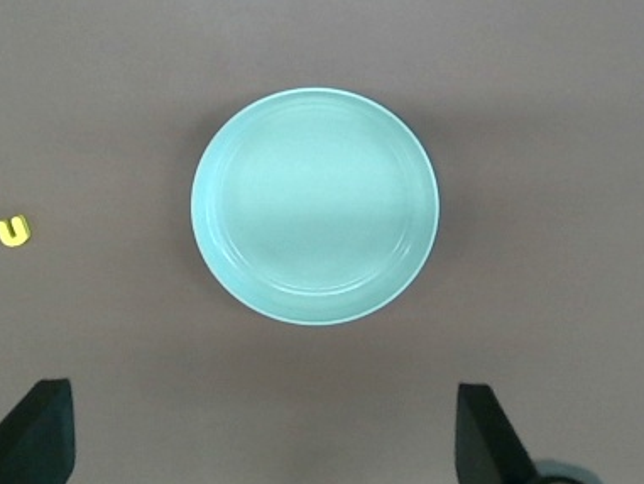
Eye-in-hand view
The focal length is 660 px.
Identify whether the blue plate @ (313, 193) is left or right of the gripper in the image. Right
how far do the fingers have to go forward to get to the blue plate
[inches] 15.1 inches
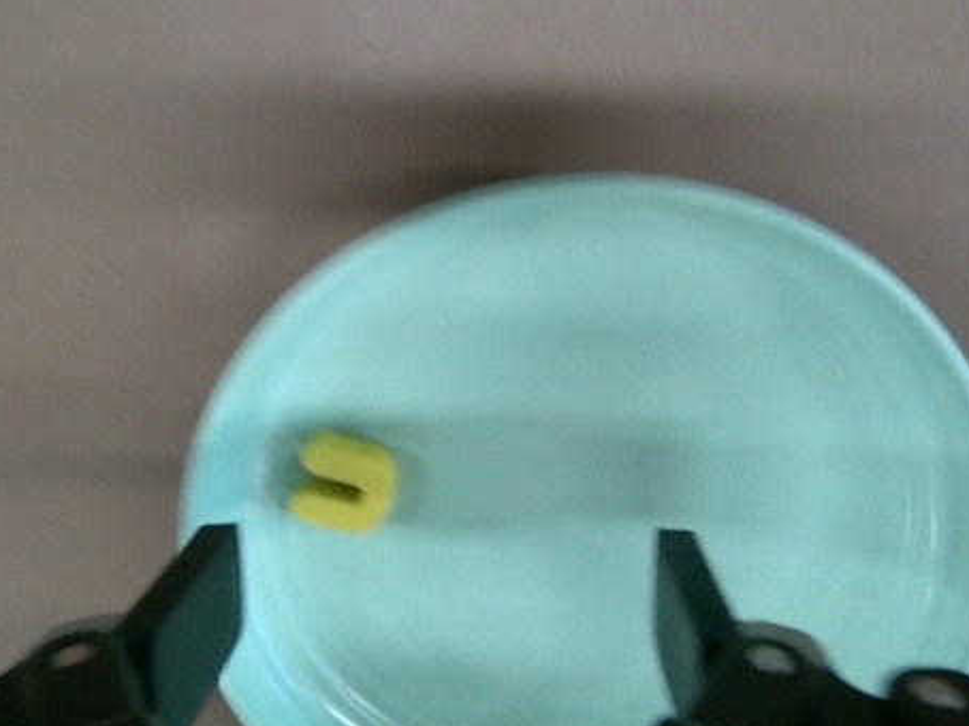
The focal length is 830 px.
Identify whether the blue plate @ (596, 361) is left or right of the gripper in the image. Right
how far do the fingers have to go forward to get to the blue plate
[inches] 1.9 inches
